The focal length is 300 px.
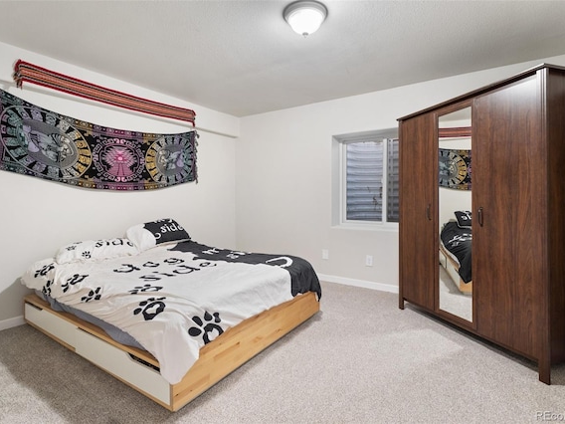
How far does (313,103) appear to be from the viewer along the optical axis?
3906 millimetres

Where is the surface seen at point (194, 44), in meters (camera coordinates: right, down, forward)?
(-0.70, -1.34, 2.40)

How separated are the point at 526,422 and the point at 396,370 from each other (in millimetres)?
639

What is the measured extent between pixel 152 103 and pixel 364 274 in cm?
320

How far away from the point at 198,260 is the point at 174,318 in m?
1.21

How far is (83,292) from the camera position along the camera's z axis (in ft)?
6.56

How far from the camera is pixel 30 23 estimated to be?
2142 mm

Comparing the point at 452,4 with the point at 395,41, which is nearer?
the point at 452,4

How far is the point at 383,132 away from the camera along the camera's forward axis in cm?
361

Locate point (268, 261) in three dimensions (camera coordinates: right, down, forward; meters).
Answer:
(-0.13, 0.44, 2.66)

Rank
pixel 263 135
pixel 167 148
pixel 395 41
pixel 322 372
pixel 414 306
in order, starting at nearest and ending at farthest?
pixel 322 372 < pixel 395 41 < pixel 414 306 < pixel 167 148 < pixel 263 135

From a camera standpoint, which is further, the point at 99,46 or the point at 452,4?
the point at 99,46

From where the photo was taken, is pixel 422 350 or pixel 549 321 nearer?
pixel 549 321

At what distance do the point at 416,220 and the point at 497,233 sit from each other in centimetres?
74

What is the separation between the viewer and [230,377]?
1839 millimetres

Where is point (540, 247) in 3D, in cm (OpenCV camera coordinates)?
(153, 21, 179)

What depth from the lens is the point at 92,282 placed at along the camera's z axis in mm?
2050

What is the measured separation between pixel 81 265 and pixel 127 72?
6.17 ft

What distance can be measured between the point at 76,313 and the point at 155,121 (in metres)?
2.36

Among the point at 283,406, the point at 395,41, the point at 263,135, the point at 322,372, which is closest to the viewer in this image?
the point at 283,406

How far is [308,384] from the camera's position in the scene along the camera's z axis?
176 centimetres

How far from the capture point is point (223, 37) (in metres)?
2.30

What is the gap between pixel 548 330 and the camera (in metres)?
1.75
